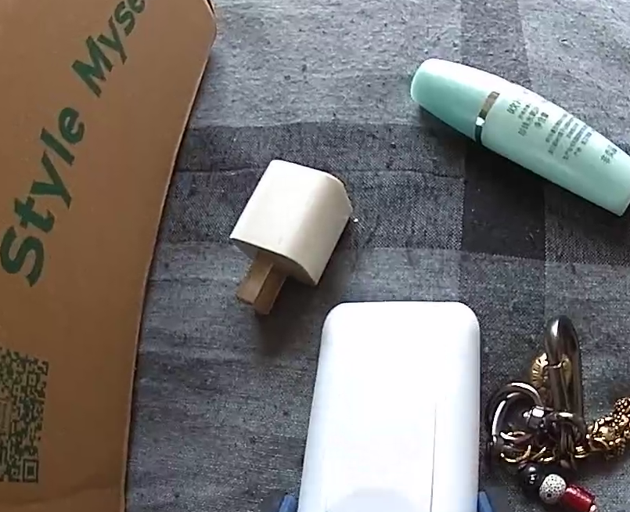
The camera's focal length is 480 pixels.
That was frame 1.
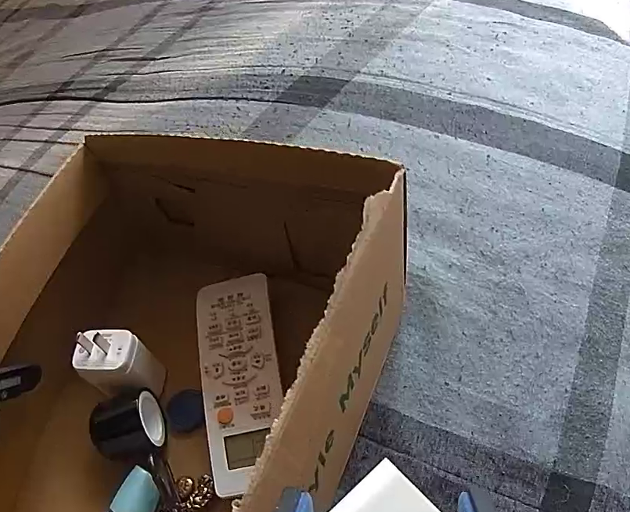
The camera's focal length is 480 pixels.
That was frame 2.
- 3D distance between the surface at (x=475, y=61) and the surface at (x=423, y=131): 148 millimetres
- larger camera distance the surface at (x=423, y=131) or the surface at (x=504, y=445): The surface at (x=423, y=131)
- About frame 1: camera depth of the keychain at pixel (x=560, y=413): 114 millimetres
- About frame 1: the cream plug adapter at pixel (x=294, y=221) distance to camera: 139 millimetres
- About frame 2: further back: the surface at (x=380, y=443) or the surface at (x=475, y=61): The surface at (x=475, y=61)
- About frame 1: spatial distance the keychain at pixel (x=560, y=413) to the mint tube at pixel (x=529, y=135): 88 millimetres
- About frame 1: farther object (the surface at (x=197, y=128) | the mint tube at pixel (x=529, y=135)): The surface at (x=197, y=128)
